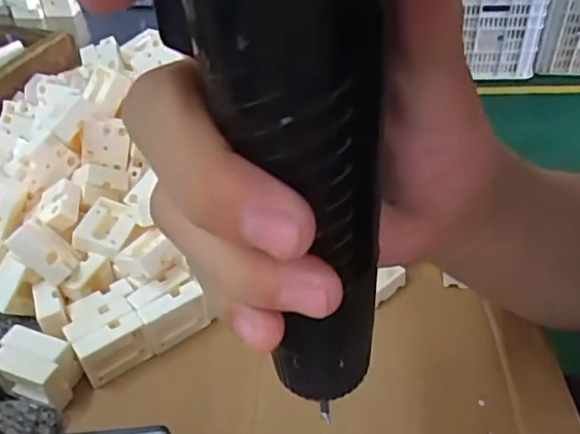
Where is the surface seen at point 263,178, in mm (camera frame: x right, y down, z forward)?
(-5, -8, 113)

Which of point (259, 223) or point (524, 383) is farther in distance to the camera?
point (524, 383)

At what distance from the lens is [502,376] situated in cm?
29.3

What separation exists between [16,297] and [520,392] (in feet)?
0.892

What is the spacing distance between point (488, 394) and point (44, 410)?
220mm

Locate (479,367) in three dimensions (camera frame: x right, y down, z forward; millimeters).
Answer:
(97, 77, 293)

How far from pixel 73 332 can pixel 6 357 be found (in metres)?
0.033

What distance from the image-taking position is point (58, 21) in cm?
74.9

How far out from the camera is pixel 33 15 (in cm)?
74.0

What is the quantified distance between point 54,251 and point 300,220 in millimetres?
244

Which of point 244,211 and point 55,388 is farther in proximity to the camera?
point 55,388

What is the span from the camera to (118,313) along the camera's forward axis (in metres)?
0.313

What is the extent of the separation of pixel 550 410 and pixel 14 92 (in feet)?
1.667

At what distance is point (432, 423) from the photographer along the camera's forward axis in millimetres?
278

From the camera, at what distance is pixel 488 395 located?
0.287 metres

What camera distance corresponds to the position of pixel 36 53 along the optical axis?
551mm

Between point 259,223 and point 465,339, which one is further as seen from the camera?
point 465,339

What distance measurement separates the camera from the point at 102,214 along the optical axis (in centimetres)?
35.2

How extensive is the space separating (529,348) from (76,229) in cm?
25.7

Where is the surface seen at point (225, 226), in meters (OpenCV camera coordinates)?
(-0.013, 0.002, 0.117)

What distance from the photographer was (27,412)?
0.931ft
